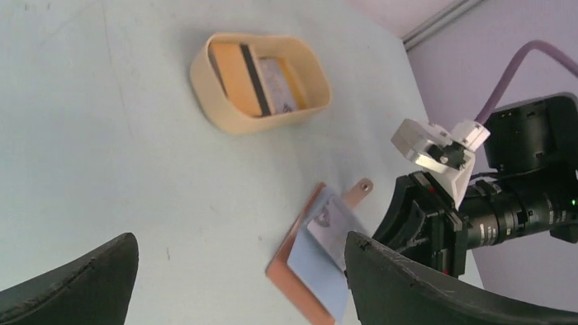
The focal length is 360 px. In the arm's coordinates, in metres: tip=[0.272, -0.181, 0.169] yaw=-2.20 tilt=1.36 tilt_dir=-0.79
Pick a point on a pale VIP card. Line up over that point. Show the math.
Pale VIP card: at (334, 222)
Where the gripper would land: (115, 294)
Error right in the picture ≈ 0.229 m
Error up in the picture ≈ 0.101 m
Picture right, in the arm's axes = (cos(yaw), sin(yaw)) = (cos(-2.20), sin(-2.20)) = (-0.589, -0.808)
Picture up, in the arm's axes = (-sin(yaw), cos(yaw)) = (0.808, -0.589)
Move = error right × picture right + error up × picture up = 0.229 × (-0.589, -0.808) + 0.101 × (0.808, -0.589) = (-0.053, -0.245) m
New position = tip + move = (0.272, -0.181) + (-0.053, -0.245) = (0.219, -0.426) m
Distance to move = √((-0.053)² + (-0.245)²) = 0.251 m
Already lined up (within 0.02 m)? 0.251 ≥ 0.02, so no
